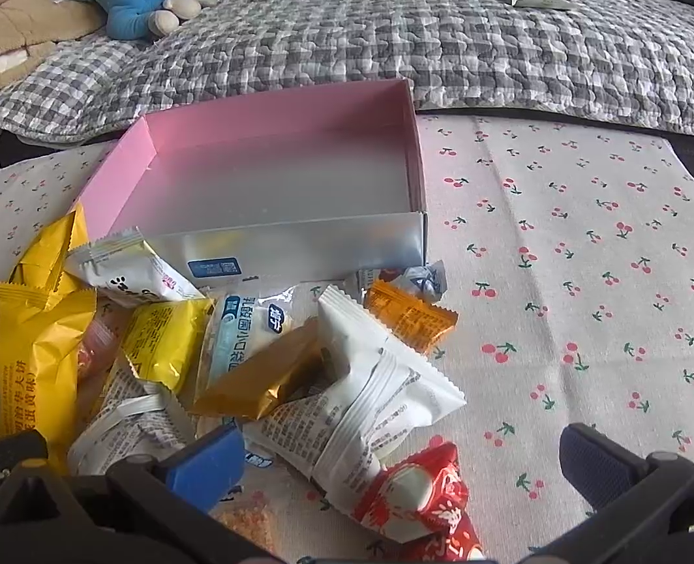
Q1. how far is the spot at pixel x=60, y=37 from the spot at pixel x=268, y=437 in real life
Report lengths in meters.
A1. 0.832 m

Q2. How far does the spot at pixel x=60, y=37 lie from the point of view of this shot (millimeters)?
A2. 660 mm

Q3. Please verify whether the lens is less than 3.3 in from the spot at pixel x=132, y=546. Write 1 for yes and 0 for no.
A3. 1

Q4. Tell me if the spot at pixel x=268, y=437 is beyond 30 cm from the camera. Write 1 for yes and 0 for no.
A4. 0

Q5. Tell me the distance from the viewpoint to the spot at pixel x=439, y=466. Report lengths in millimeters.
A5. 163 mm

